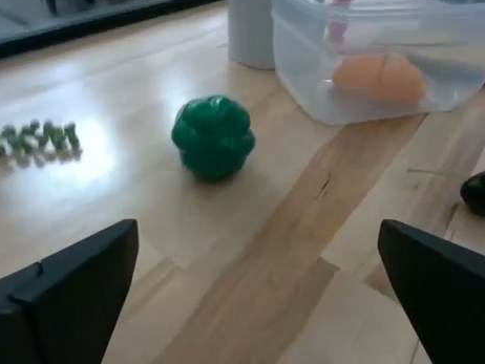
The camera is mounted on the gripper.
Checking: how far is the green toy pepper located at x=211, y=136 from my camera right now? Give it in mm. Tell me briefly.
Close to 185 millimetres.
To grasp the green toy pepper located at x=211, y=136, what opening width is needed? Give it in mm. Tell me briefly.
Best guess: 43 millimetres.
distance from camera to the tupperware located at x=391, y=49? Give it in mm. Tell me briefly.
It's 217 millimetres away.
